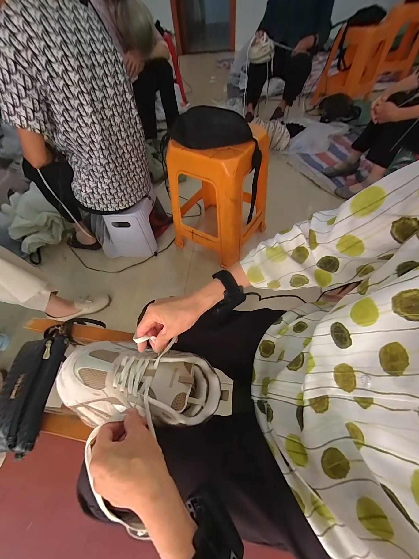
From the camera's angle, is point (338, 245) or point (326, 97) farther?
point (326, 97)

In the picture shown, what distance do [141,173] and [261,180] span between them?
509 millimetres

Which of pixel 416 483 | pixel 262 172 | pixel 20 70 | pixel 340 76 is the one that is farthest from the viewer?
pixel 340 76

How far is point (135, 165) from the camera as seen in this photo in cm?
81.1

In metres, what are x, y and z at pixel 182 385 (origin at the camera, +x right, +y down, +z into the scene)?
(-0.044, 0.171, 0.328)

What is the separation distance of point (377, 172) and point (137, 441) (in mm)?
1452

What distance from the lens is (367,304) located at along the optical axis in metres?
0.22

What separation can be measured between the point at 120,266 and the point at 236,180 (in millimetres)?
691

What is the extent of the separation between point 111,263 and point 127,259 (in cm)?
7.6

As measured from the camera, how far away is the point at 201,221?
119.2 centimetres

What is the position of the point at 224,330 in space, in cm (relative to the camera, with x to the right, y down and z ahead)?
(2.8, 9.7, 38.4)

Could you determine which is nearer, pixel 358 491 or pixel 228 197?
pixel 358 491

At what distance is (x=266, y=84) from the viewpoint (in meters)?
1.73

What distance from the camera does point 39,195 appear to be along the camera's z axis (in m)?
1.08

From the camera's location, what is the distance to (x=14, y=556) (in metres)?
0.53

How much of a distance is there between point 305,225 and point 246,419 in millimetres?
388

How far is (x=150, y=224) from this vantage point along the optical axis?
0.99m

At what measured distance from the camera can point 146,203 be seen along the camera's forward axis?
3.131ft

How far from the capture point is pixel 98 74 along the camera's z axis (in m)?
0.58

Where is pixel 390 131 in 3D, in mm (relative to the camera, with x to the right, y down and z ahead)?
(829, -678, 927)

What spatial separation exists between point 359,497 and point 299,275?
27.3 cm

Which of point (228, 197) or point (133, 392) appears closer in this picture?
point (133, 392)

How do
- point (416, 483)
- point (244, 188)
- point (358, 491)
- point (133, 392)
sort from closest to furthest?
point (416, 483) → point (358, 491) → point (133, 392) → point (244, 188)
